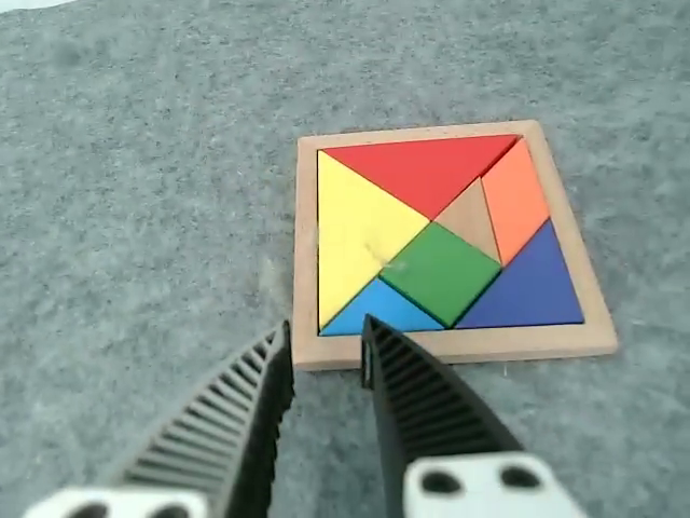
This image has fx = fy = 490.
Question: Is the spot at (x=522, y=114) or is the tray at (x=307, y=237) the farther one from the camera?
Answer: spot at (x=522, y=114)

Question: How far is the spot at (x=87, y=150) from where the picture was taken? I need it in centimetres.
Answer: 26.5

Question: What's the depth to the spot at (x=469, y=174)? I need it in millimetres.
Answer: 227

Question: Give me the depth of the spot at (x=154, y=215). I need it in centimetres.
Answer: 23.8

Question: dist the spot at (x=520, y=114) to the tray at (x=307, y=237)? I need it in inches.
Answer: 5.4

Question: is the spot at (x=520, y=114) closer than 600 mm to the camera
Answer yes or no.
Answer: Yes

